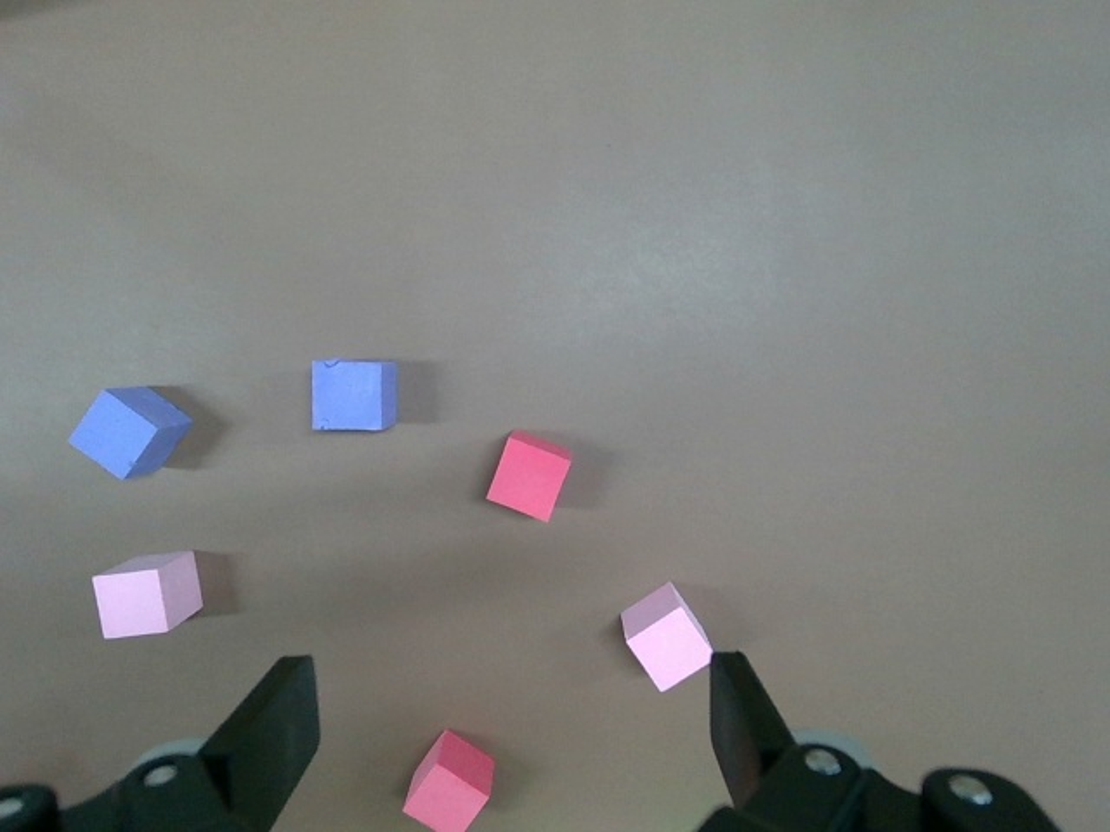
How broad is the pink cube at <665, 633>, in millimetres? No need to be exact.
62
